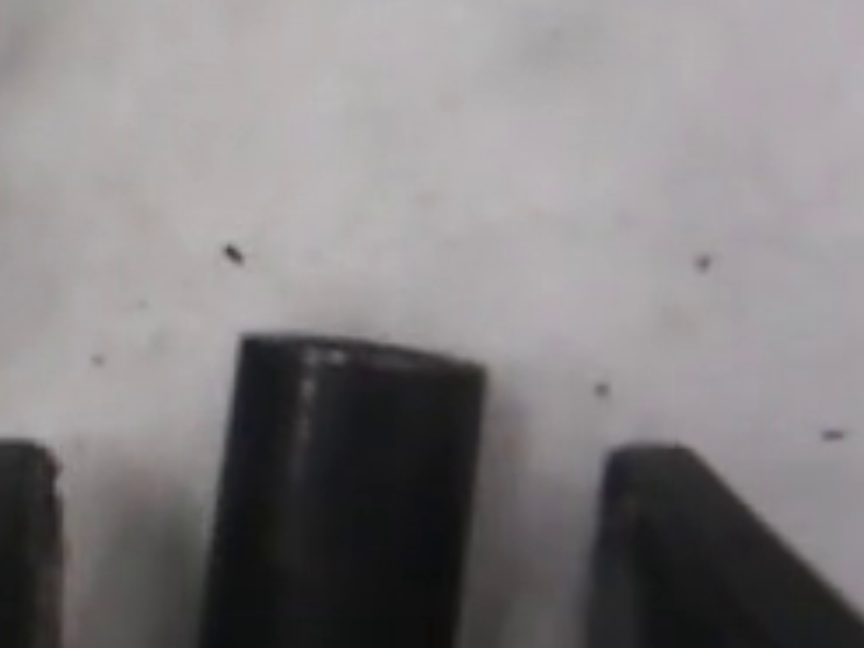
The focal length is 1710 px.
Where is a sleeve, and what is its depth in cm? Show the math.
Location: (330, 611)
Edge pixels: (204, 597), (458, 628)
Apparent size = √((458 - 204)² + (628 - 597)²) = 256 px
Physical size ≈ 1.8 cm
Distance from the camera = focal length · physical size / apparent size = 1710 · 1.8 / 256 = 12.0 cm
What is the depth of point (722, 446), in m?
0.13
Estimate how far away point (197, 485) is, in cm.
13.6
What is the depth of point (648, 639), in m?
0.10
